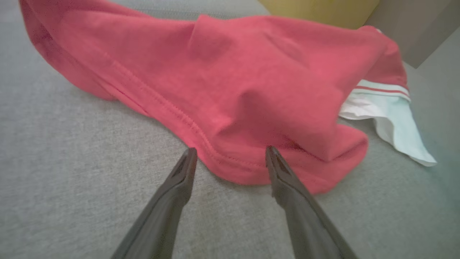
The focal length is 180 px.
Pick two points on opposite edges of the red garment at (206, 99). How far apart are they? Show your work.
Real span ~ 8.9 cm
Edges: (200, 157), (215, 18)
Span in the image = sqrt((215 - 200)**2 + (157 - 18)**2) = 140 px
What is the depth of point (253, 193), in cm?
12.4
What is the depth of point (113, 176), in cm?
10.8
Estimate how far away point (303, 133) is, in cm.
10.5
